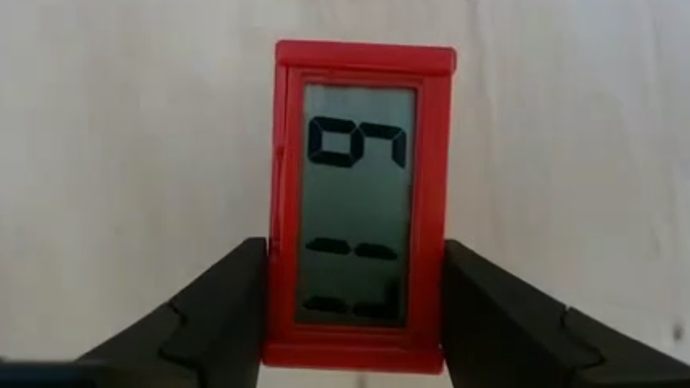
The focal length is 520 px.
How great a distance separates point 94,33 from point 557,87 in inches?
5.06

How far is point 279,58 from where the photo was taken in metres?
0.10

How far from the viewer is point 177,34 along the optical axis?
0.455 feet

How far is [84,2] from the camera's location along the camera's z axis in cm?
13.7

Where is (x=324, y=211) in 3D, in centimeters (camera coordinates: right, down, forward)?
(-0.4, 0.3, 9.9)

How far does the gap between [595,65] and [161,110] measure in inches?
4.70

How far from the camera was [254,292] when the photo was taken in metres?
0.09

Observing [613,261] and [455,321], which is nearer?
[455,321]

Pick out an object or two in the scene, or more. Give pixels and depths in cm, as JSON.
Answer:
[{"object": "grey number display", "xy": [359, 198], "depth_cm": 9.9}]

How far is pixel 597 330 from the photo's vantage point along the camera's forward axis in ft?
0.23

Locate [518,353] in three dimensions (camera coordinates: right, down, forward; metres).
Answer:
(0.023, 0.021, 0.072)

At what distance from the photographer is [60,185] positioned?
0.458ft

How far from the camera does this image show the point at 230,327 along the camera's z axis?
0.233 feet

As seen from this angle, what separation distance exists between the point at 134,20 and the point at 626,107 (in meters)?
0.14

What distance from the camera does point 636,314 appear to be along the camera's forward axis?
150mm

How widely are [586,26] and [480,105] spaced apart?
0.04m

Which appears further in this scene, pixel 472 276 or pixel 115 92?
pixel 115 92

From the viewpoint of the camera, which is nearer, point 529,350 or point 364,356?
point 529,350
